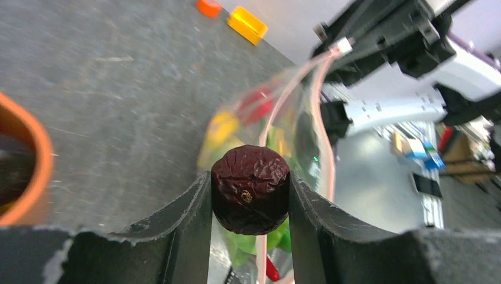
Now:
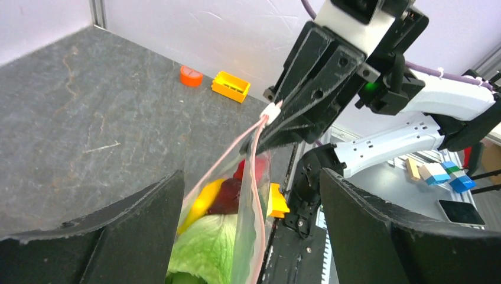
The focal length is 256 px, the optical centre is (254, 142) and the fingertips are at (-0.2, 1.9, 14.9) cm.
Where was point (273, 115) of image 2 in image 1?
[343, 49]
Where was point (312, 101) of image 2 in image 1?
[373, 46]
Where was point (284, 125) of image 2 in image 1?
[343, 61]
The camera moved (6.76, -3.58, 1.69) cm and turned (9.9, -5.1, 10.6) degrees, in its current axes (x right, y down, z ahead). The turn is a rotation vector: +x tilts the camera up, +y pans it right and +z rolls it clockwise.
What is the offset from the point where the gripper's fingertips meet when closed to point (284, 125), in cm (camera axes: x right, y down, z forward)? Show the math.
In image 1: (343, 61)
Lens distortion: small
With the camera's turn undone = (343, 61) rotated by (-9.9, 5.1, -10.6) degrees = (352, 89)
Shift in x = 352 - 284 = 68 px
Pixels from centre = 352 - 254 = 98 px
Depth = (focal length * move right - pixels from centre * move ahead) / shift = (256 * 6.76 - 98 * 1.69) / 68 = (1730.56 - 165.62) / 68 = 1564.94 / 68 = 23.0 cm
Right of the camera = (x - centre x) * depth / focal length = (284 - 254) * 23.0 / 256 = 2.7 cm
Down from the camera = (y - centre y) * depth / focal length = (125 - 142) * 23.0 / 256 = -1.5 cm
Offset = (right, down, depth) - fingertips = (2.7, -1.5, 23.0) - (-0.2, 1.9, 14.9) = (2.9, -3.4, 8.1) cm
Between the fingers? no
